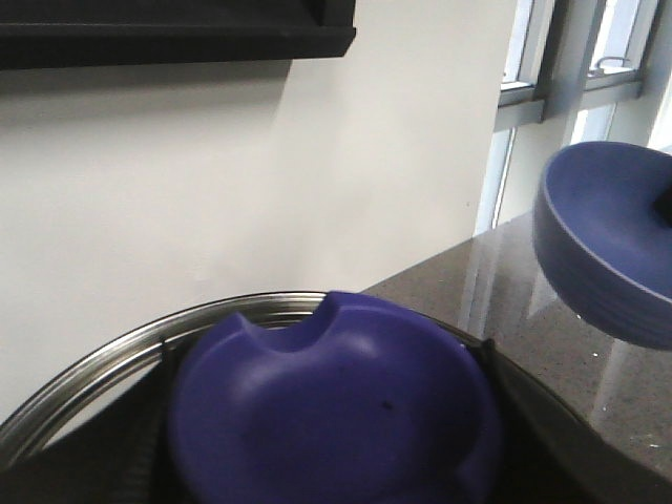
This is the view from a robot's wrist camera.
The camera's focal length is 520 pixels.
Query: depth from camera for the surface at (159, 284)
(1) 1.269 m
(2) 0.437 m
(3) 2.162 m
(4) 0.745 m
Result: (2) 0.437 m
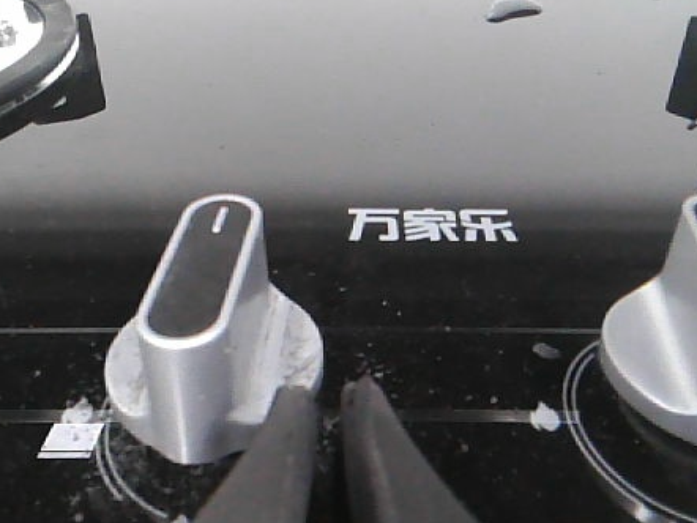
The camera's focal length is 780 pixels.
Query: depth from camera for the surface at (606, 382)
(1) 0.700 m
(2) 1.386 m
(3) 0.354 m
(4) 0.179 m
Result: (4) 0.179 m
